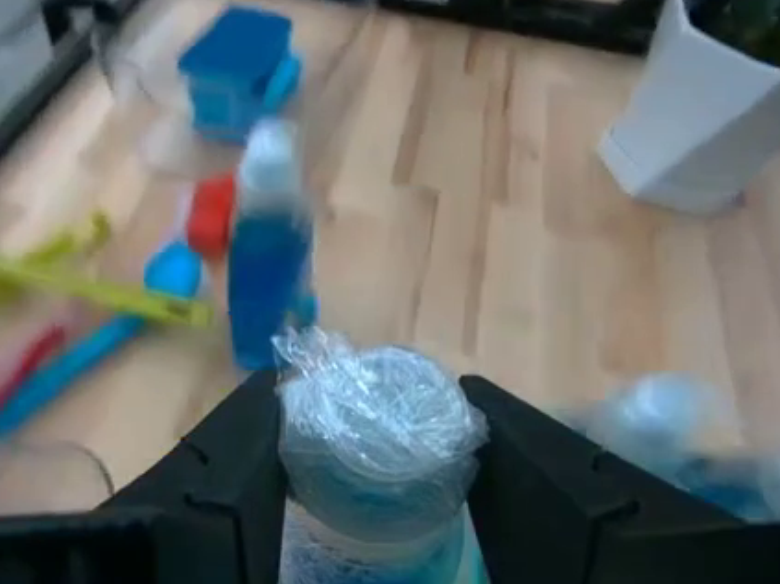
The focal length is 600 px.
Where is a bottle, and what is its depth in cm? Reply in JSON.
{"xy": [273, 214], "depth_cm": 31.3}
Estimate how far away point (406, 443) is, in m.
0.089
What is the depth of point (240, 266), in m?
0.331
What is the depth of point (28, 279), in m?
0.420
